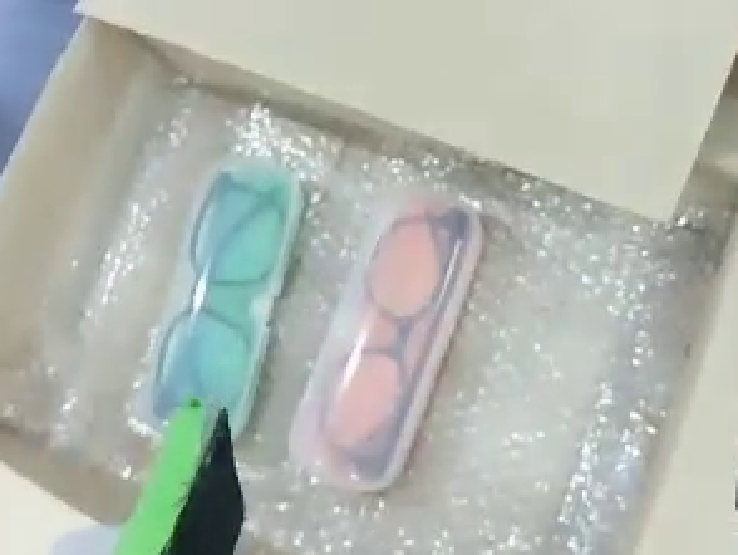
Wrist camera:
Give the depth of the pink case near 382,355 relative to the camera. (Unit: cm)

Somewhere near 48.7 cm.

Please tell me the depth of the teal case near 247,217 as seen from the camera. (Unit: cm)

I'd estimate 52.2 cm.

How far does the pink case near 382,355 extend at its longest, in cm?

It comes to about 16.9 cm.

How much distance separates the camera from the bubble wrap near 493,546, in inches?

Approximately 17.4 in.

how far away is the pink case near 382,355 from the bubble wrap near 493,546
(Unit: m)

About 0.119 m, straight-line.

